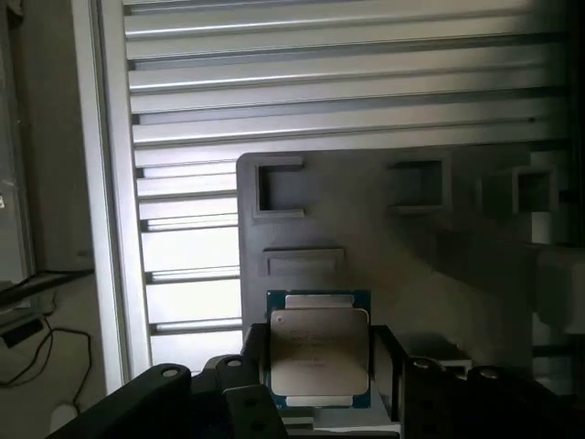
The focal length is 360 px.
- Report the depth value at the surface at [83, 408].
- 111.1 cm
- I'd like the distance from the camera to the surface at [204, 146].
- 26.3 cm
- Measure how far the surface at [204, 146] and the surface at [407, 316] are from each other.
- 19.3 cm
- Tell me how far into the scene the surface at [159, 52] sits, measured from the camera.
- 25.9 cm
